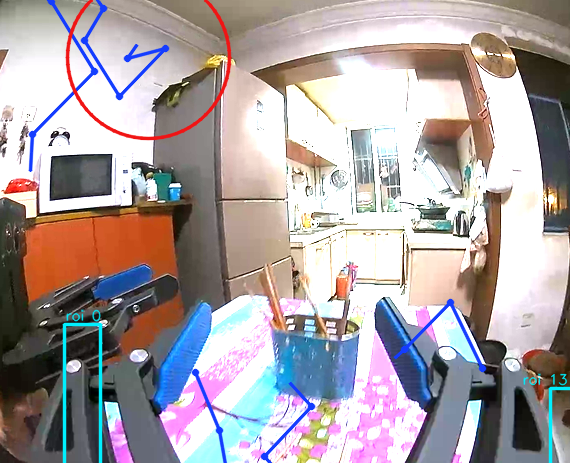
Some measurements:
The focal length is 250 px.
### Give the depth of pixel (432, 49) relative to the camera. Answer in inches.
43.4 in.

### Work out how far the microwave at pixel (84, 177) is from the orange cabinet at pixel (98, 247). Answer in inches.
It comes to 10.5 in.

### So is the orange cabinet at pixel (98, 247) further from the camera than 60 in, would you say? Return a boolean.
false

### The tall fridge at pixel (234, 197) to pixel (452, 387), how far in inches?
Roughly 43.6 in in a straight line.

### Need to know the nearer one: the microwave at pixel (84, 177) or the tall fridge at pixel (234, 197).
The microwave is closer to the camera.

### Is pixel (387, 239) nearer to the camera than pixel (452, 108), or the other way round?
Pixel (452, 108) is in front.

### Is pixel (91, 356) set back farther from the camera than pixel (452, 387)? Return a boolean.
true

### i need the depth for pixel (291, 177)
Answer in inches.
Looks like 119.2 in.

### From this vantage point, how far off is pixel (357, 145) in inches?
Maybe 140.6 in.

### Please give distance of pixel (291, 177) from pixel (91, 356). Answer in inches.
approx 119.3 in

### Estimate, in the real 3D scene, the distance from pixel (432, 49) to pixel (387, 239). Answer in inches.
Roughly 91.4 in in a straight line.

